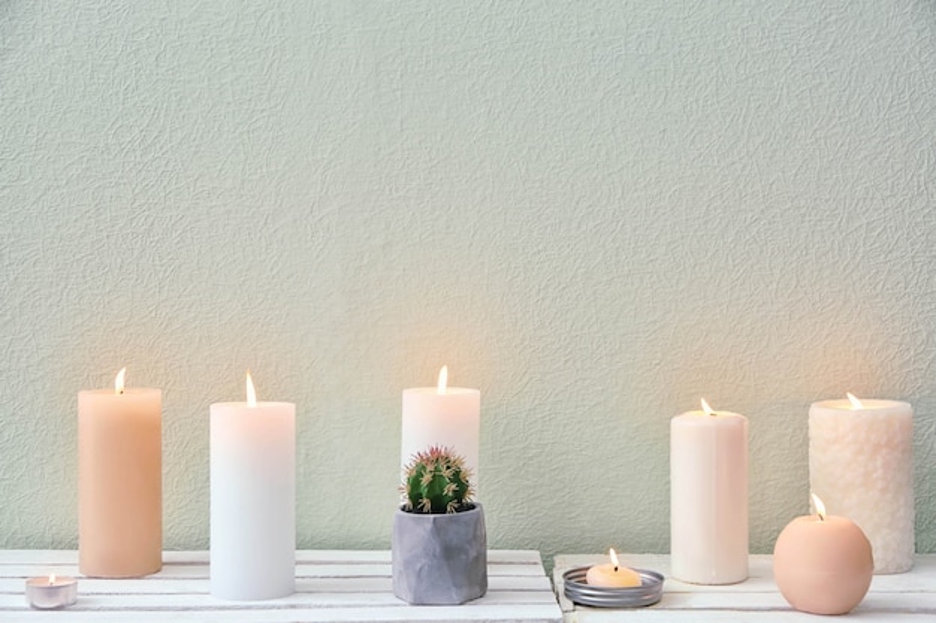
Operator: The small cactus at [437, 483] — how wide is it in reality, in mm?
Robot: Somewhere near 54 millimetres.
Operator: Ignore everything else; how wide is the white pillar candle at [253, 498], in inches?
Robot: Something like 2.6 inches.
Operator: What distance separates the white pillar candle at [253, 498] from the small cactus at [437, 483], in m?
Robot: Around 0.147 metres, point to point.
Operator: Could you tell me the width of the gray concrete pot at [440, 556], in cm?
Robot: It measures about 7.5 centimetres.
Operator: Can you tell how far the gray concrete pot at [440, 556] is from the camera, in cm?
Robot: Somewhere near 131.3 centimetres.
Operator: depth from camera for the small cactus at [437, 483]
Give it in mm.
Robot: About 1328 millimetres.
